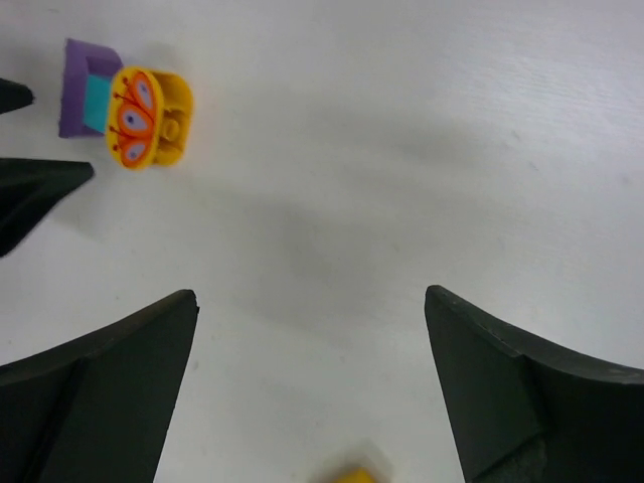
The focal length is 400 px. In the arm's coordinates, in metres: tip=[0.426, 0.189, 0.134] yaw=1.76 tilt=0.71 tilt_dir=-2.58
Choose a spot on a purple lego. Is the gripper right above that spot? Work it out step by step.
Purple lego: pixel (86, 59)
Where the gripper would land: (367, 239)
Offset right in the image: about -0.167 m
Offset up in the image: about 0.110 m
Image right, in the arm's axes = (cos(yaw), sin(yaw)) = (cos(1.76), sin(1.76)) = (-0.188, 0.982)
Image up, in the arm's axes = (-sin(yaw), cos(yaw)) = (-0.982, -0.188)
Move = offset right * image right + offset up * image up = -0.167 * (-0.188, 0.982) + 0.110 * (-0.982, -0.188) = (-0.077, -0.185) m
New position = tip + move = (0.426, 0.189) + (-0.077, -0.185) = (0.349, 0.004) m
Distance to move = sqrt((-0.077)^2 + (-0.185)^2) = 0.200 m
Lined up (within 0.02 m)? 0.200 >= 0.02, so no
